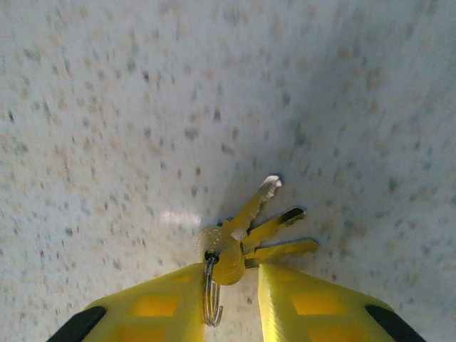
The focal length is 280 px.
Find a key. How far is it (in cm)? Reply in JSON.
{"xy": [235, 244], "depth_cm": 8.8}
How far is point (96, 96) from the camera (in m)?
0.089
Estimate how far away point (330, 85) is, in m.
0.069
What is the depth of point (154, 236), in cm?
10.1
